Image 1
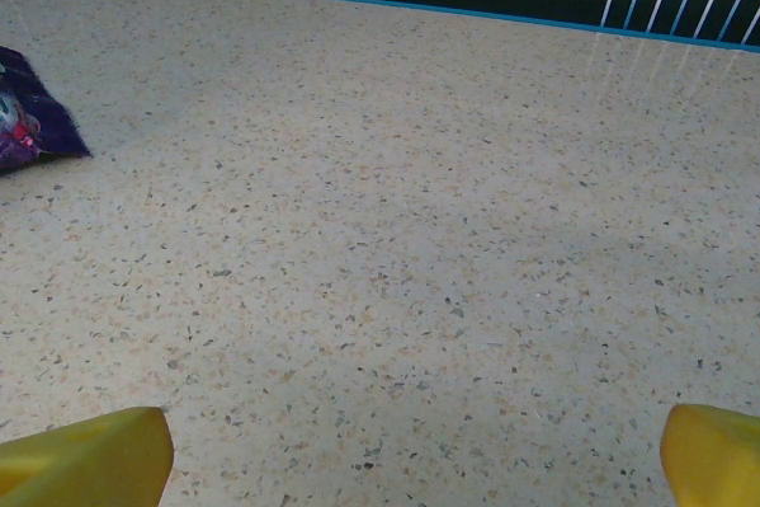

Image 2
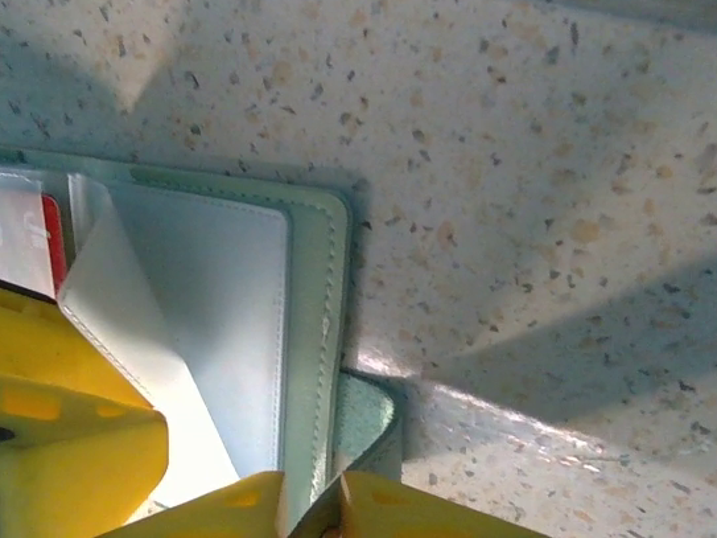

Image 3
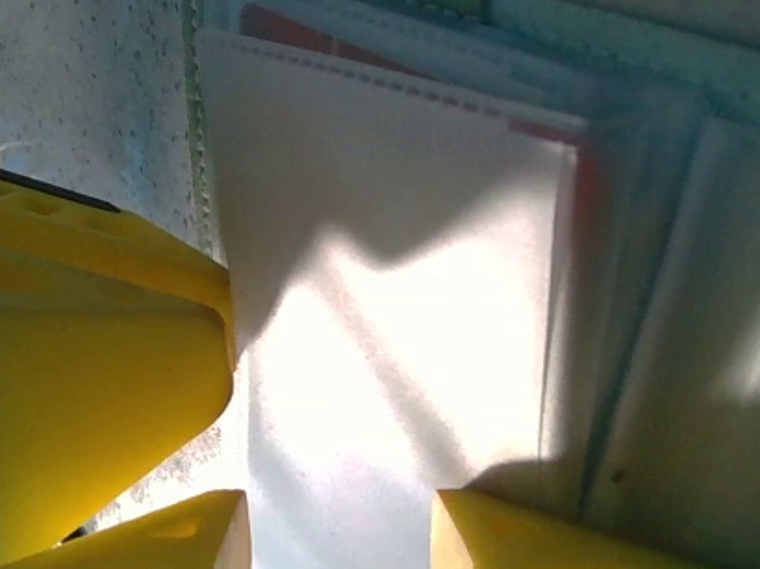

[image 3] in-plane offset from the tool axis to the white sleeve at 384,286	Right: 1 centimeter; up: 3 centimeters
